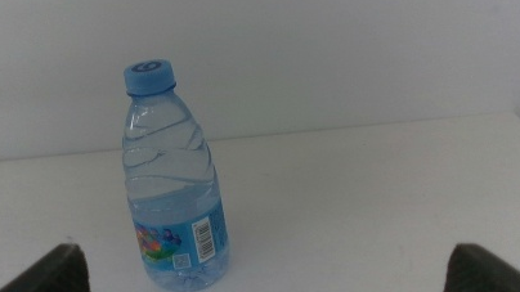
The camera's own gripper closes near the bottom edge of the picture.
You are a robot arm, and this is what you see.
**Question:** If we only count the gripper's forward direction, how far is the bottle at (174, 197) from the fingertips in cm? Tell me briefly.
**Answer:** Still 24.7 cm.

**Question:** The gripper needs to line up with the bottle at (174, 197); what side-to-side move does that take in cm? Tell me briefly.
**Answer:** 4.9 cm left to line up with the bottle at (174, 197).

